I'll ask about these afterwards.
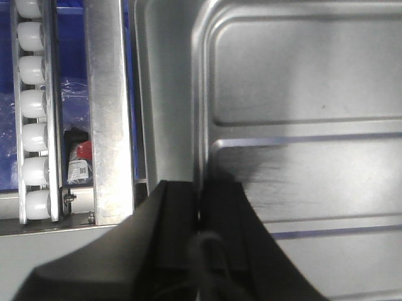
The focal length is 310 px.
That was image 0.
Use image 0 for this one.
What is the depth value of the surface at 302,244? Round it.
14 cm, roughly.

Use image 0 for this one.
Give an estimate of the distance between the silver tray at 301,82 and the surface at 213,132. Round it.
4 cm

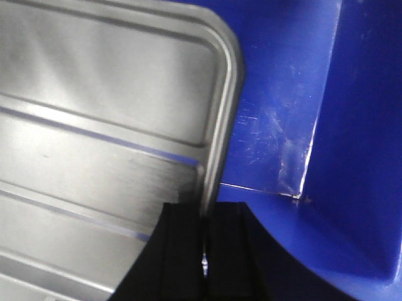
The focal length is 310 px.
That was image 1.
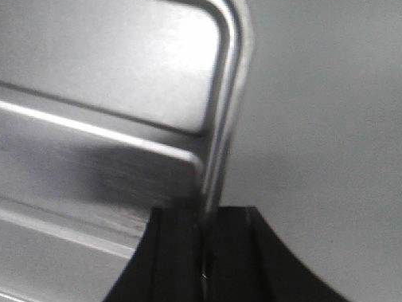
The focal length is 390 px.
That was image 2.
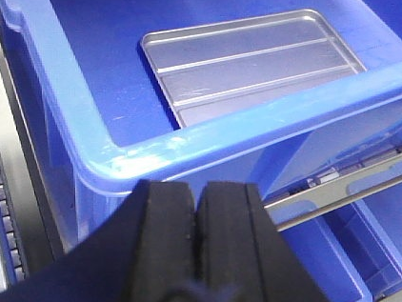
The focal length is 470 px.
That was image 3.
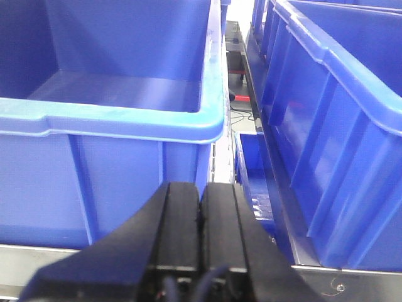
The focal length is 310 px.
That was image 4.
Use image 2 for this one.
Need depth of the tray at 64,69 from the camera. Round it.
Around 13 cm.

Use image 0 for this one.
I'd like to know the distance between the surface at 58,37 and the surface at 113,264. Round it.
I'd say 31 cm.

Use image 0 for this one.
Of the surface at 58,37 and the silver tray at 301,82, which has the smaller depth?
The silver tray at 301,82, by the look of it.

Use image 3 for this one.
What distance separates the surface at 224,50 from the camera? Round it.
I'd estimate 52 cm.

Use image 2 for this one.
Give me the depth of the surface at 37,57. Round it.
Roughly 13 cm.

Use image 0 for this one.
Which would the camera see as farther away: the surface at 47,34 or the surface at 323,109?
The surface at 47,34 is deeper.

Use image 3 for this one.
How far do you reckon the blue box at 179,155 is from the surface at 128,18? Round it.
Just about 34 cm.

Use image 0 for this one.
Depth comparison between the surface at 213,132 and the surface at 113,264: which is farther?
The surface at 213,132 is the farther one.

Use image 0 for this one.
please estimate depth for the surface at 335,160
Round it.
13 cm from the camera.

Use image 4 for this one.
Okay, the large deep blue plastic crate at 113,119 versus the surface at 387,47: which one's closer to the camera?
It looks like the large deep blue plastic crate at 113,119 is nearer.

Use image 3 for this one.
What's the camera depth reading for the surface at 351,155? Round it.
43 cm.

